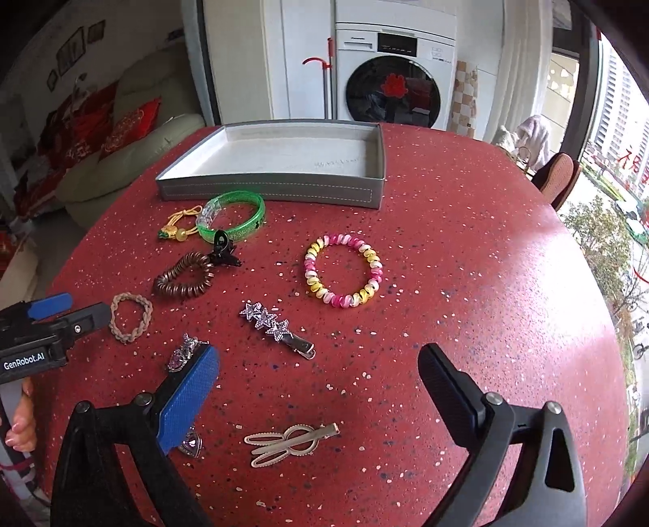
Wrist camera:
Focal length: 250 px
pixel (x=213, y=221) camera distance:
25.2 cm
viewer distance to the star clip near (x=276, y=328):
16.1 cm
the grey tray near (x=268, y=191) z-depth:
25.8 cm
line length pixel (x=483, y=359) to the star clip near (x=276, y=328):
15.1 cm
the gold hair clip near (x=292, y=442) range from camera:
12.0 cm
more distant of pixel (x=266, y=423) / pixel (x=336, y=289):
pixel (x=336, y=289)
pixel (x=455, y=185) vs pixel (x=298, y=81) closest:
pixel (x=455, y=185)
